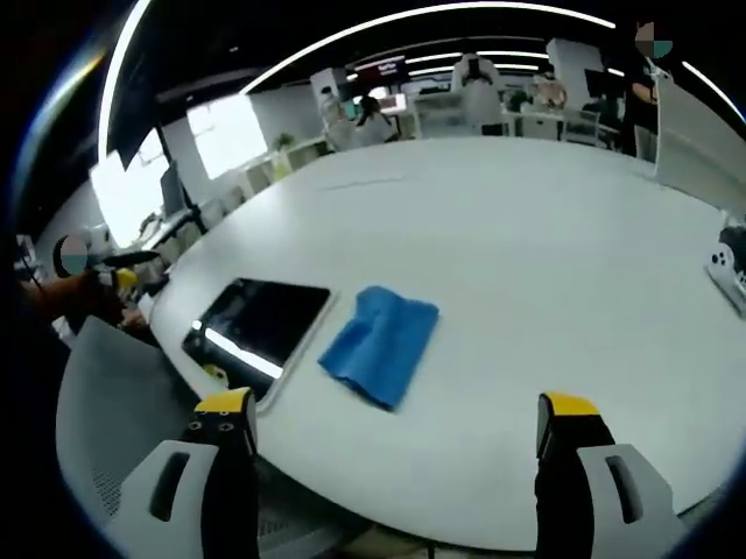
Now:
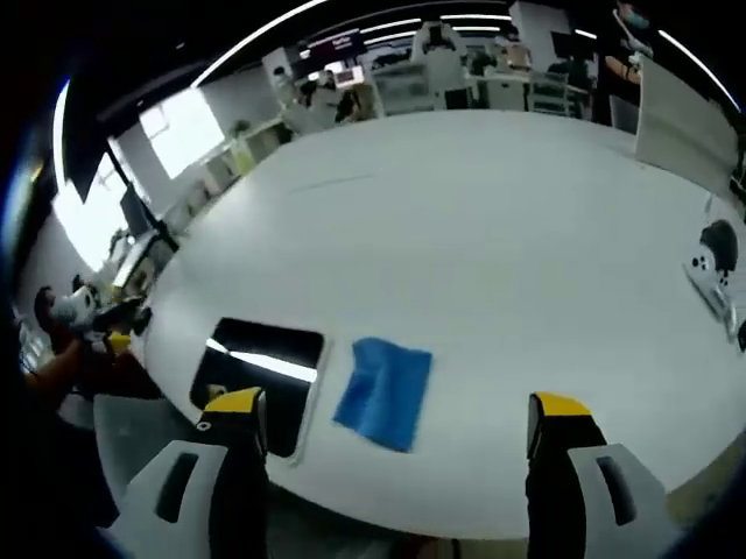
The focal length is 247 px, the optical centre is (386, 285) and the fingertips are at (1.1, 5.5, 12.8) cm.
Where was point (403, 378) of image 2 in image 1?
[404, 329]
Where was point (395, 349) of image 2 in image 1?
[400, 301]
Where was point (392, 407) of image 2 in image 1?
[386, 354]
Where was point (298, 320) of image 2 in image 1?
[309, 280]
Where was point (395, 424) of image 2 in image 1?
[386, 375]
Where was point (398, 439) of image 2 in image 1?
[386, 392]
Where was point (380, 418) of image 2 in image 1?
[370, 365]
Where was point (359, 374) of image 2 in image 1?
[357, 321]
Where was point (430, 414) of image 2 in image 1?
[428, 370]
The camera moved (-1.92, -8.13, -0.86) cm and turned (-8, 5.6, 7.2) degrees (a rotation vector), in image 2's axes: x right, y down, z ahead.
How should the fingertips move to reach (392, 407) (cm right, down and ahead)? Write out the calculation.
Match in image 1: (386, 354)
Lens distortion: too large to triangulate
Depth ≈ 20.0 cm
Right of the camera ≈ 0.5 cm
Down from the camera ≈ 10.8 cm
From the fingertips = (right, down, depth) - fingertips = (0.5, 10.8, 20.0) - (1.1, 5.5, 12.8) = (-0.6, 5.3, 7.2) cm
Between the fingers? no
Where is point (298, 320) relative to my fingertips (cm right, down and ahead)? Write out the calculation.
Match in image 1: (309, 280)
Lens distortion: small
Without the rotation = (309, 280) rotated by (8, -5.6, -7.2) degrees = (278, 256)
Parallax in y = 256 - 320 = -64 px
Pixels from centre = 256 - 285 = -29 px
Depth = (focal length × move down - pixels from centre × move ahead) / parallax = (247 × (-8.13) - (-29) × (-0.86)) / (-64) = (-2008.11 - 24.94) / (-64) = -2033.05 / (-64) = 31.8 cm
Right of the camera ≈ -11.9 cm
Down from the camera ≈ 4.8 cm
From the fingertips = (right, down, depth) - fingertips = (-11.9, 4.8, 31.8) - (1.1, 5.5, 12.8) = (-13.0, -0.7, 19.0) cm
Between the fingers? no
